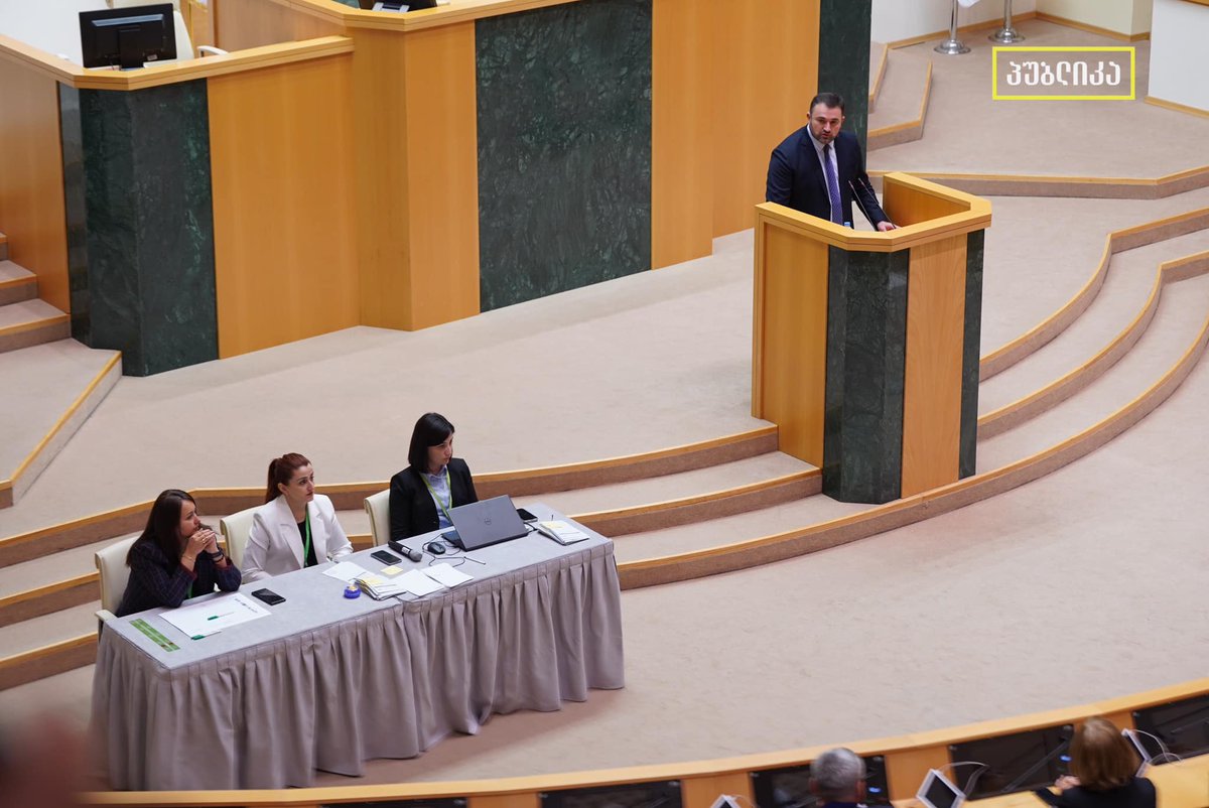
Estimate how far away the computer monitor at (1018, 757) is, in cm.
856.9
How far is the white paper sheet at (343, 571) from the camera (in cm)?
1092.6
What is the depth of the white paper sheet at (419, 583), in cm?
1073.9
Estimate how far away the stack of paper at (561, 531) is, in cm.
1146.5
